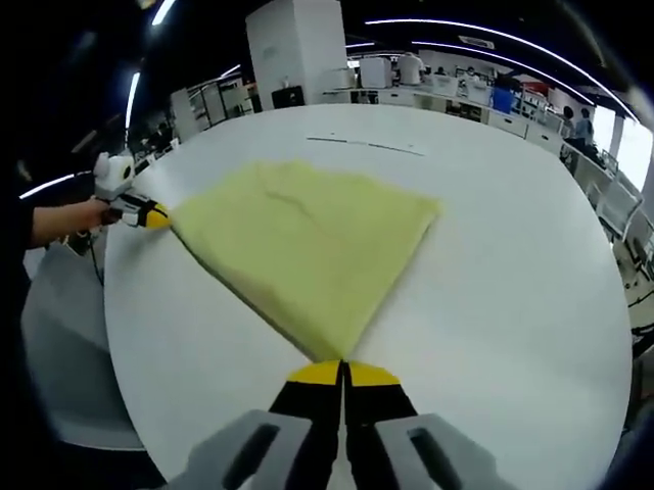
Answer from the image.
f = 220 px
Q: How far does the camera sit from the point at x=230, y=324 (mm)? Return JSON.
A: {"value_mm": 157}
Q: Measure how far the point at x=223, y=230 and the point at x=230, y=324 are from each other. Give it in mm. Return JSON.
A: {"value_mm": 136}
Q: Of the point at x=467, y=328 and the point at x=223, y=230, which lies nearer to the camera? Return JSON.
A: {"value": "point at x=467, y=328"}
Q: Which has the larger distance to the camera, the point at x=232, y=350 or the point at x=202, y=308? Return JSON.
A: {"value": "point at x=202, y=308"}
